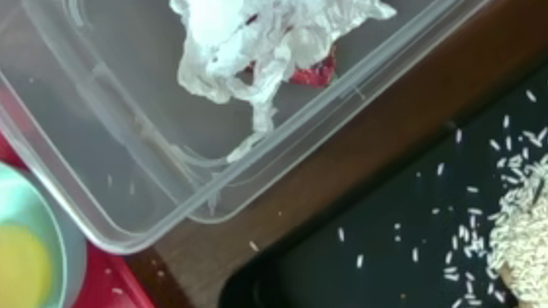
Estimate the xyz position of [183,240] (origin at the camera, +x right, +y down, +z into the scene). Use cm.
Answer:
(-5.1, 4.9, 37.2)

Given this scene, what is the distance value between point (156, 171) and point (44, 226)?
0.06 meters

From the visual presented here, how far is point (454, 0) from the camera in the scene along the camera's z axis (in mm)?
255

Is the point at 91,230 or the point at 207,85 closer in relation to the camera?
the point at 91,230

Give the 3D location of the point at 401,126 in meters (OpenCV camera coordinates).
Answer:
(0.070, -0.015, 0.345)

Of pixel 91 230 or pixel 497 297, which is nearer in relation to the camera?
pixel 91 230

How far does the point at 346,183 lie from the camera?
352mm

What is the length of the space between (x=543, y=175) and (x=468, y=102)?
0.05 metres

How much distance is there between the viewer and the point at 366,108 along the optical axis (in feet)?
1.14

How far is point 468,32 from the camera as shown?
13.23 inches

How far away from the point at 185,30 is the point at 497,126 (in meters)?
0.17

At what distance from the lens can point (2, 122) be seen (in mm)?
276

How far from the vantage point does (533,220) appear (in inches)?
12.98

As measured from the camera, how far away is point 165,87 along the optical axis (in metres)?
0.37

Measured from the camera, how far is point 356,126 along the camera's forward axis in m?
0.35

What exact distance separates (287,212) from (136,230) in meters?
0.11

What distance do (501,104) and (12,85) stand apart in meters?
0.24

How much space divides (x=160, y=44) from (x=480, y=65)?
0.590 ft

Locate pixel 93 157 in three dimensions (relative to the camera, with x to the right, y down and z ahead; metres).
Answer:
(-0.085, 0.001, 0.307)

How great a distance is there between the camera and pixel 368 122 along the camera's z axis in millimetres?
349
